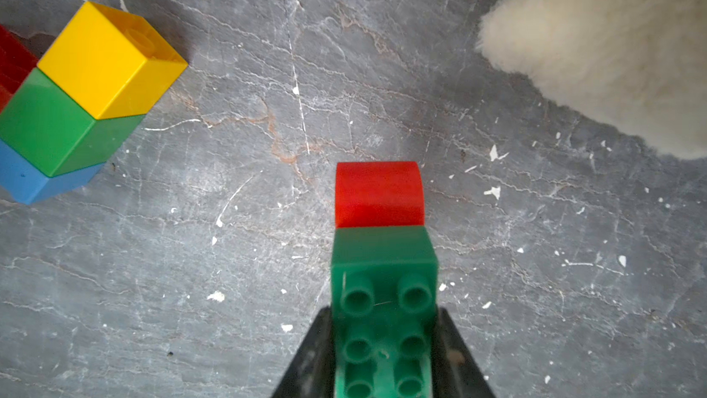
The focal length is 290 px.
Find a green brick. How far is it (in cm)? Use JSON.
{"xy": [379, 330], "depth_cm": 8.3}
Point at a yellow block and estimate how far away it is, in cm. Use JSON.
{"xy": [109, 61], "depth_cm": 12.9}
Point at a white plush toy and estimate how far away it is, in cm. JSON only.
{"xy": [659, 36], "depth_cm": 10.2}
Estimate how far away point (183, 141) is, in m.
0.17
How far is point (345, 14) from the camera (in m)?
0.16
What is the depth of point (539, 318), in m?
0.21
